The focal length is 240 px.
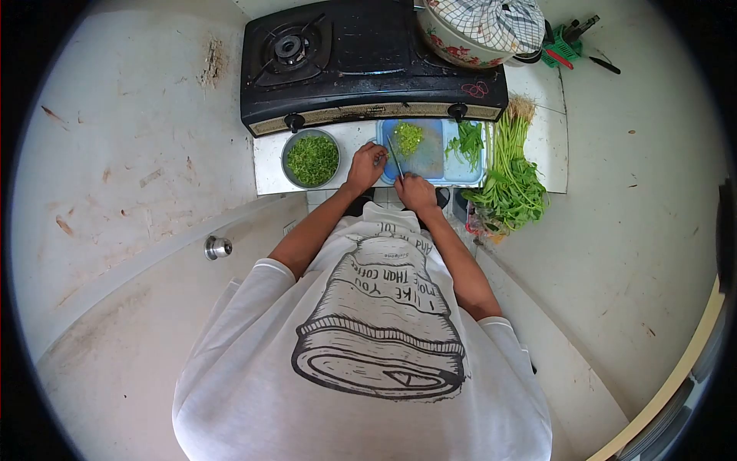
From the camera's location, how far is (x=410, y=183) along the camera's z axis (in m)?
0.568

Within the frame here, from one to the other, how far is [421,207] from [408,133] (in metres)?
0.214

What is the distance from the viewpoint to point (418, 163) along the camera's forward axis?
61.6 centimetres

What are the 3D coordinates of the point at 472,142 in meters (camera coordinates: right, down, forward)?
(0.278, -0.274, 0.589)

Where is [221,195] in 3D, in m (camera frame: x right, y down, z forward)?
(-0.373, -0.108, 0.484)

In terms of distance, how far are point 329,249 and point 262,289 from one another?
5.87 inches

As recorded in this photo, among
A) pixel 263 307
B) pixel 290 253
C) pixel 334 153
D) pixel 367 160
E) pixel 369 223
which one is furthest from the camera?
pixel 334 153

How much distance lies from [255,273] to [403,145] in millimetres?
484

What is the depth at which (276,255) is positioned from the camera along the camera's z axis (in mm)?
376

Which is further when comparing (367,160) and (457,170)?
(457,170)

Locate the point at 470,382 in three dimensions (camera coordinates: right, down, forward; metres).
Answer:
(0.101, 0.149, 0.198)

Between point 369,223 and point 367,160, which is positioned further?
point 367,160

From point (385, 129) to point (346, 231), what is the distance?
0.329m

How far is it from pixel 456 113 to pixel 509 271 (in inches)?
34.89

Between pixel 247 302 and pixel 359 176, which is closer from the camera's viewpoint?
pixel 247 302

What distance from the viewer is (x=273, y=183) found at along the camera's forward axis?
65.9 centimetres

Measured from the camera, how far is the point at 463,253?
44.9cm

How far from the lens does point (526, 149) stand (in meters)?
0.622

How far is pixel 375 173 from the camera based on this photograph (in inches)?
22.00

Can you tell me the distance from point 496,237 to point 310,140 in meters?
1.121

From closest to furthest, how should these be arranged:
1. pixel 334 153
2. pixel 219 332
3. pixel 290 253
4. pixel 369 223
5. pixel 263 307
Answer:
pixel 219 332
pixel 263 307
pixel 290 253
pixel 369 223
pixel 334 153

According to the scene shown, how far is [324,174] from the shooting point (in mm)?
610

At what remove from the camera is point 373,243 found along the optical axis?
15.90 inches
